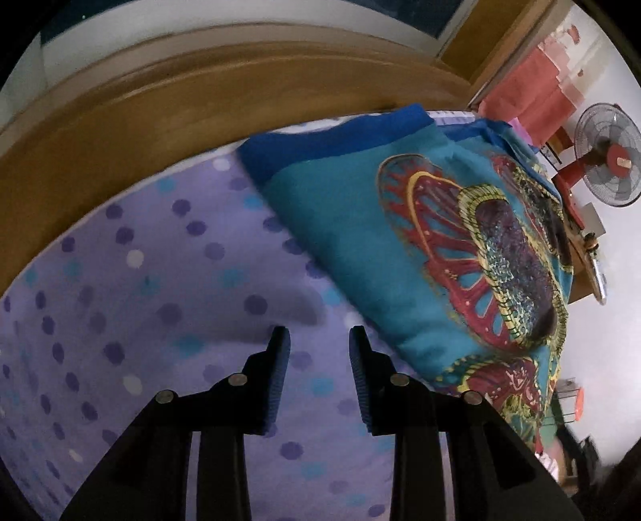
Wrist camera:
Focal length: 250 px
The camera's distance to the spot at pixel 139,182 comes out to 13 cm.
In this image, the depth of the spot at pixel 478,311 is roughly 17 cm.
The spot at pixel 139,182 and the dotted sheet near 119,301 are 9 cm apart.
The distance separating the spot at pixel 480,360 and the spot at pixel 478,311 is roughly 4 cm.
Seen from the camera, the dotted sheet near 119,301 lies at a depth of 10 cm.
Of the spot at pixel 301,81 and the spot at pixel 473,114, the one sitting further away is the spot at pixel 473,114.
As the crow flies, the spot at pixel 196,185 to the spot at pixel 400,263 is 15 cm.
